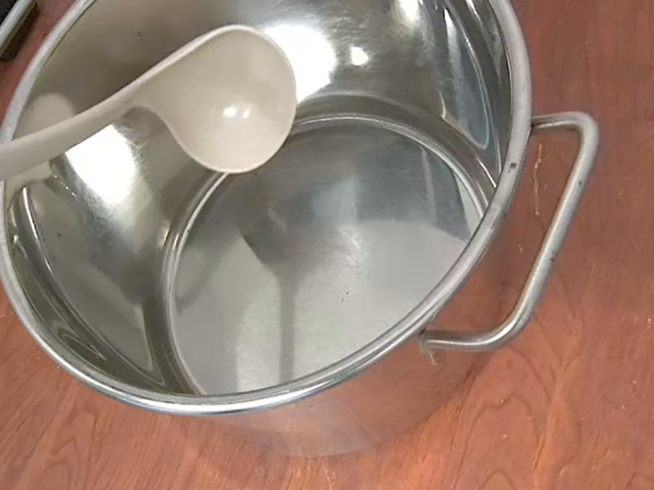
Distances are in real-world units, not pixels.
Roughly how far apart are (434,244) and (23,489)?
323mm

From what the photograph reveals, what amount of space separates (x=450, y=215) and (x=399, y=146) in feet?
0.19

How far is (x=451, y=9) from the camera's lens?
34.6cm

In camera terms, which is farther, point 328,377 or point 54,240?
point 54,240

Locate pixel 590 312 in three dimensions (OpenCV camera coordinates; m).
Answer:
(0.167, 0.041, 0.394)

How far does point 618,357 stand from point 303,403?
0.22 meters

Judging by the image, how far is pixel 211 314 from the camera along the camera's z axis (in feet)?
1.46

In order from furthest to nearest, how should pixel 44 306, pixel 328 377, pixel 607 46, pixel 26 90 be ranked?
pixel 607 46, pixel 26 90, pixel 44 306, pixel 328 377

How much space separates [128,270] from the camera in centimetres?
44.0

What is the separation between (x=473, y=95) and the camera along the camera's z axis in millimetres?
369

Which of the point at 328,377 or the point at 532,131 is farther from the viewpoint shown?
the point at 532,131

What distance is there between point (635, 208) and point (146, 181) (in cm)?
33.0

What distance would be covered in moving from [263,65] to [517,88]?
15.6cm

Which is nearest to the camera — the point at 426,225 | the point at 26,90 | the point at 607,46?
the point at 26,90

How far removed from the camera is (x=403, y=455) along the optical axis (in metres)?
0.38

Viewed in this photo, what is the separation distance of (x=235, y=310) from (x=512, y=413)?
196 mm

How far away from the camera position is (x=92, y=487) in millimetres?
418

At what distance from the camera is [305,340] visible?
1.381 ft

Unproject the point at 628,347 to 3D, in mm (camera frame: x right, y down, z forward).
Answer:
(185, 60, 380)

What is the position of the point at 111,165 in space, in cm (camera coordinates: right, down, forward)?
(-14.0, -4.6, 42.6)

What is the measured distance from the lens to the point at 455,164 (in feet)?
1.41

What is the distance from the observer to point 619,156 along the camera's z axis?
0.43 m

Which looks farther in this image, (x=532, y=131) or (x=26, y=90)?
(x=26, y=90)
